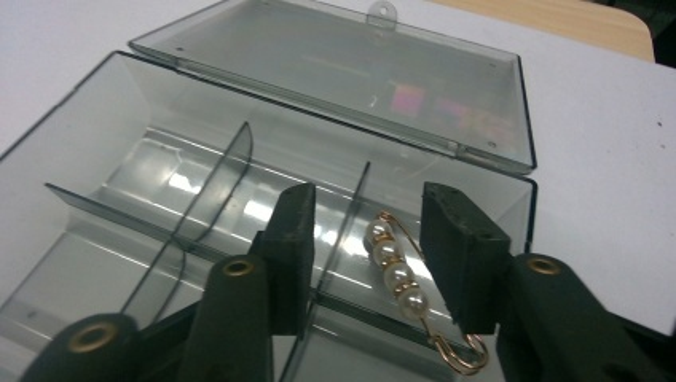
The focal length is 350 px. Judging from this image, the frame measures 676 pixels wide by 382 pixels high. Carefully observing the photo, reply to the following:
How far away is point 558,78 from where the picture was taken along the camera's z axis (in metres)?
0.23

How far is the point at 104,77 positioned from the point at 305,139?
0.10 m

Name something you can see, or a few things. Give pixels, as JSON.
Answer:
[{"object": "clear plastic divided box", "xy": [96, 144]}]

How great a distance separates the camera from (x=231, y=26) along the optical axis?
0.24 metres

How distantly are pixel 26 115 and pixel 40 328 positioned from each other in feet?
0.41

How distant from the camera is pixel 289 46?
0.745 ft

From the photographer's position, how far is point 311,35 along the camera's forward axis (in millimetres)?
234

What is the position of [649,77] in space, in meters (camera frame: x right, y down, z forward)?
(0.209, -0.076, 0.231)

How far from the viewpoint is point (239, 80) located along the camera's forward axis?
0.486 ft

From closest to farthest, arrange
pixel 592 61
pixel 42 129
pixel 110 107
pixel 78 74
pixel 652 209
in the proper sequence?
pixel 42 129
pixel 110 107
pixel 652 209
pixel 78 74
pixel 592 61

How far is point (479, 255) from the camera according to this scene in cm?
7.0

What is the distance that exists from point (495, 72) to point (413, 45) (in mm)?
56

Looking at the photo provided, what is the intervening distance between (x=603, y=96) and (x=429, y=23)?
0.12m

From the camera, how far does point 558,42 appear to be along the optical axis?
0.802ft

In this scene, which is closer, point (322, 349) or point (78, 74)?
point (322, 349)

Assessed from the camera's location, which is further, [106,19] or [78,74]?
[106,19]

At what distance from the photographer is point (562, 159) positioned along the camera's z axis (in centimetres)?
19.4

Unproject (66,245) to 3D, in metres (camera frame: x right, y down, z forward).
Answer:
(-0.121, 0.025, 0.153)
